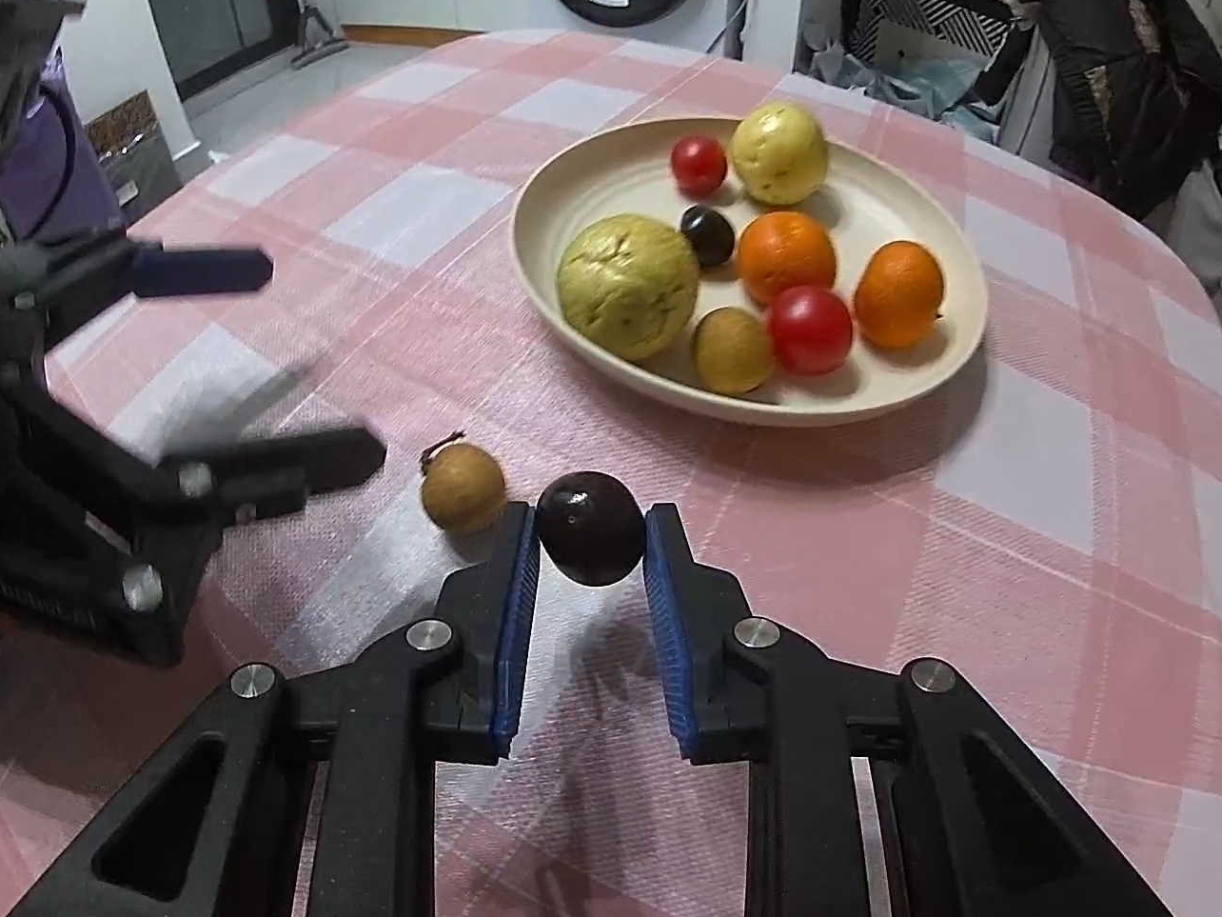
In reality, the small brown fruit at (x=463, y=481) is 2.3 cm wide.
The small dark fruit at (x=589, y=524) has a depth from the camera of 10.7 cm.
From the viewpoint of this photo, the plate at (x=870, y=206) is 25.5 cm away.
